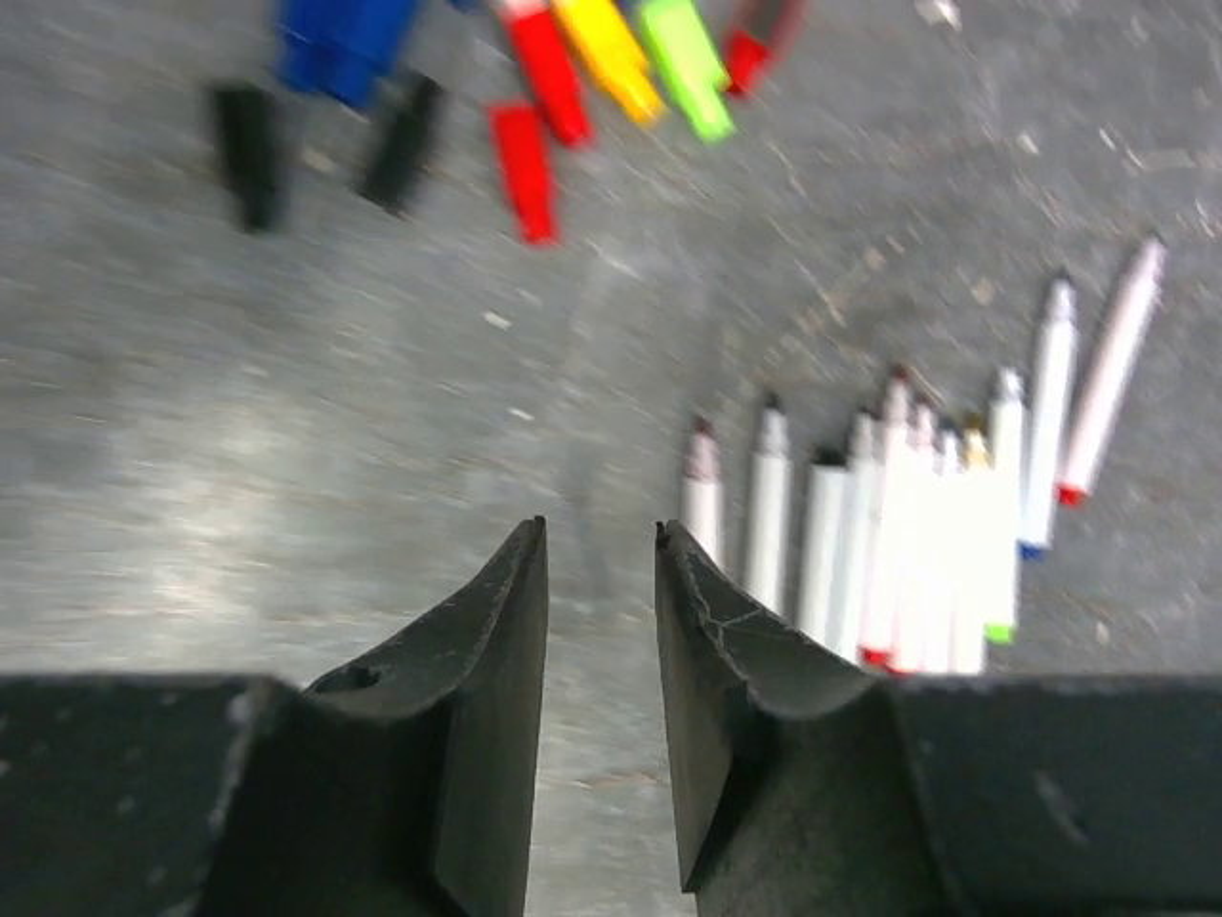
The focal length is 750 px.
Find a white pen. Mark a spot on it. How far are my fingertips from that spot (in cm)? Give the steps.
Where the fingertips would meet: at (601, 545), depth: about 14.9 cm
White pen: at (1100, 400), depth: about 22.1 cm
Ahead = object depth - fingertip depth = 22.1 - 14.9 = 7.2 cm
Right of the fingertips: about 14.9 cm
Down from the fingertips: about -3.5 cm
Straight-line distance = sqrt(ahead^2 + right^2 + down^2) = sqrt(7.2^2 + 14.9^2 + (-3.5)^2) = 16.9 cm
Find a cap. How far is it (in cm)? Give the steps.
Location: (516, 119)
Opposite edges: (512, 103), (540, 243)
Apparent size = sqrt((540 - 512)^2 + (243 - 103)^2) = 143 px
Real size: about 3.4 cm
Distance from the camera = focal length * real size / apparent size = 750 * 3.4 / 143 = 17.8 cm
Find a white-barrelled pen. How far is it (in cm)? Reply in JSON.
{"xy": [770, 463], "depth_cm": 20.9}
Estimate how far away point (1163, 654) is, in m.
0.244
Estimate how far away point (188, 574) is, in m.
0.194
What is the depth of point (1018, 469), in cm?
21.9
